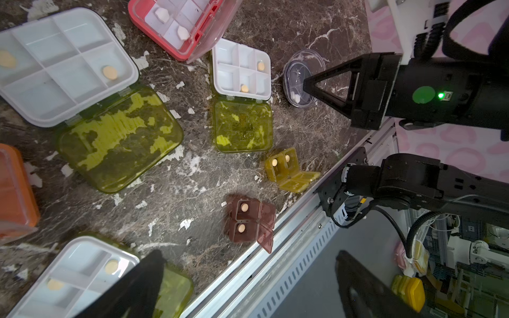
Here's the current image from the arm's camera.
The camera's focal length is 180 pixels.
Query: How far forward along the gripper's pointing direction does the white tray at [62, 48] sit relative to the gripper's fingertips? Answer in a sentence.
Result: Looking down the gripper's axis, the fingertips are behind the white tray at [62, 48] by 4.3 in.
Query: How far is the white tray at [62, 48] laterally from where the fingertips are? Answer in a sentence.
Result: Compared with the fingertips, the white tray at [62, 48] sits off to the side by 6.1 in left.
